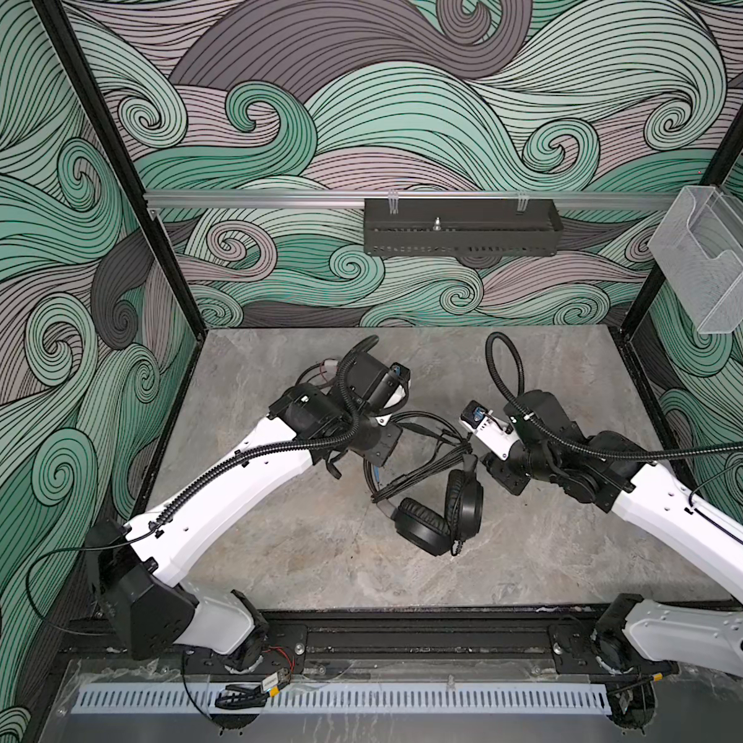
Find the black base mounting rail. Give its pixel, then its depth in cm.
(418, 652), 76.1 cm
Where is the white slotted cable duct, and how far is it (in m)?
(87, 699), 0.706 m
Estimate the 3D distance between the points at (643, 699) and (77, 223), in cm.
123.8
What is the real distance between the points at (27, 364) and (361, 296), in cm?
72.2
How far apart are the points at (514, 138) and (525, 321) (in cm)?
52.1
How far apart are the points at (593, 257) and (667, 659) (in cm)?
86.7
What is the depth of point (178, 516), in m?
0.426
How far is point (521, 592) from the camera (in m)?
0.811
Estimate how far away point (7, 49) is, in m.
0.667
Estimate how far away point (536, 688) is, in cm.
71.7
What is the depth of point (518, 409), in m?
0.565
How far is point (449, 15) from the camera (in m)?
0.753
